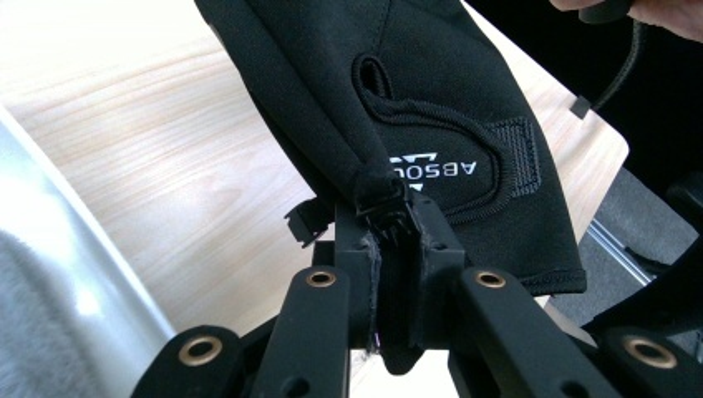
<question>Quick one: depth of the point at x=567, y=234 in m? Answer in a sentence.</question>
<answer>The depth is 0.133 m.</answer>
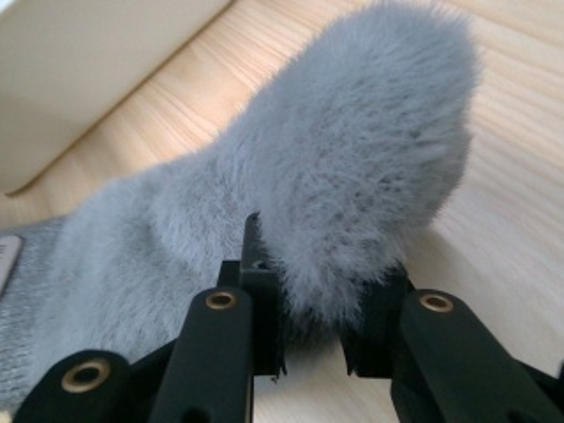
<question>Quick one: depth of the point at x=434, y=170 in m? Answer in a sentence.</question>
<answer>The depth is 0.075 m.</answer>
